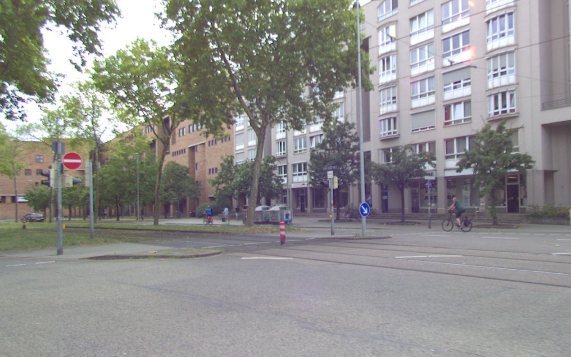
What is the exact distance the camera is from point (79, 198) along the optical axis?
6906cm

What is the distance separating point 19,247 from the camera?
59.0 feet

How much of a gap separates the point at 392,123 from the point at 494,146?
13957 millimetres

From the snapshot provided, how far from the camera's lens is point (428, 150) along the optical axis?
3709 centimetres

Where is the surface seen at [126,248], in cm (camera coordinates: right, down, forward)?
(-617, 267, 1806)

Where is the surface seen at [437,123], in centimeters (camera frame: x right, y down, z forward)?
(1243, -442, 3609)

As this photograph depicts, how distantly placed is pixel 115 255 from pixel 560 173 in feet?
93.6

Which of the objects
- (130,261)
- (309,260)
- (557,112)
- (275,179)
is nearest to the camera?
(309,260)

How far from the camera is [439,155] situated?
35765mm

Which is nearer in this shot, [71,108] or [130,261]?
[130,261]

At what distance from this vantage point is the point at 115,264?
43.6 ft

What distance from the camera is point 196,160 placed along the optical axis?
256 ft

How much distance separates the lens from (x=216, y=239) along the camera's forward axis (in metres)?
21.8

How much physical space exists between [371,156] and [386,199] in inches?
185

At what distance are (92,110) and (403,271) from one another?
4195cm

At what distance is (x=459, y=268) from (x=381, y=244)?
21.5 ft

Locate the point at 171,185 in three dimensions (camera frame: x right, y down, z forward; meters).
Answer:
(-17.02, 1.10, 69.34)

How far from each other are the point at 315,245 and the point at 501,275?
916 centimetres

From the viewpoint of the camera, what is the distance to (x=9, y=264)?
14.4 meters

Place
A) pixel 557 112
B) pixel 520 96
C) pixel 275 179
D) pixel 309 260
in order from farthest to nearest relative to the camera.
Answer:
pixel 275 179
pixel 520 96
pixel 557 112
pixel 309 260

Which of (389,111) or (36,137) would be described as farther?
(36,137)

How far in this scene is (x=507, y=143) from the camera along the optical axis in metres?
26.2

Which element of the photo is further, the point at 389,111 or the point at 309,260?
the point at 389,111
